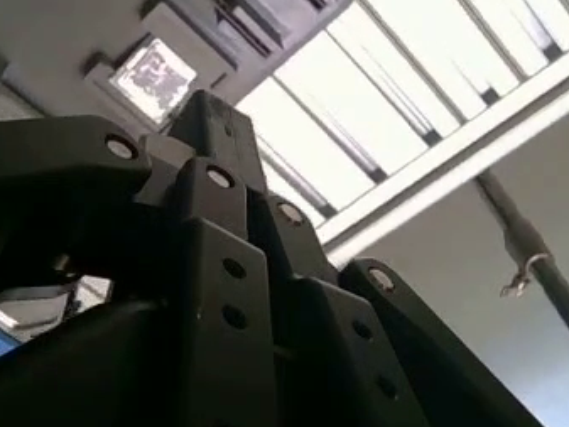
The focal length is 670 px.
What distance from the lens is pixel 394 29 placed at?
367 millimetres

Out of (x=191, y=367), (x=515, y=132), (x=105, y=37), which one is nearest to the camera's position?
(x=191, y=367)

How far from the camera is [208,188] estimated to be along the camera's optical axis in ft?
0.367

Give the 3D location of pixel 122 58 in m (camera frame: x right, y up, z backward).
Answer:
(-0.087, 0.084, -0.347)

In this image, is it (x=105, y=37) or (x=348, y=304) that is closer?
(x=348, y=304)

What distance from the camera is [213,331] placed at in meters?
0.078

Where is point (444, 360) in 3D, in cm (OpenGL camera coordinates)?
(2.3, -2.1, -10.5)

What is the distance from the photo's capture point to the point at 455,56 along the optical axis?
38.1 cm

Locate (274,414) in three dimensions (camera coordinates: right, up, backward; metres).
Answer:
(-0.001, -0.021, -0.072)

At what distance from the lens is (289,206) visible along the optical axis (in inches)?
5.06

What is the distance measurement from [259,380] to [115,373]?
0.016 metres

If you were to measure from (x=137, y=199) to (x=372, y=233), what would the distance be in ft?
1.144

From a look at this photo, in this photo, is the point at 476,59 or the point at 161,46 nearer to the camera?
the point at 161,46

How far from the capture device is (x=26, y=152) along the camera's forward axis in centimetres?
9.3

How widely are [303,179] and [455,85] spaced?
104mm

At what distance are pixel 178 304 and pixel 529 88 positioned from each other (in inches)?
14.13

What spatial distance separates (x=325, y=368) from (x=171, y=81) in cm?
28.7

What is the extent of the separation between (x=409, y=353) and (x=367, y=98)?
29.8 centimetres

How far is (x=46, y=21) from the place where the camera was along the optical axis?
0.331m

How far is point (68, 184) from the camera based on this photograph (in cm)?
9.6

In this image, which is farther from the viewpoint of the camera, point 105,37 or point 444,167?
point 444,167

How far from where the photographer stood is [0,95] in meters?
0.336

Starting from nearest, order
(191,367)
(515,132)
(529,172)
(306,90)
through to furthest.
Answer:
1. (191,367)
2. (306,90)
3. (515,132)
4. (529,172)
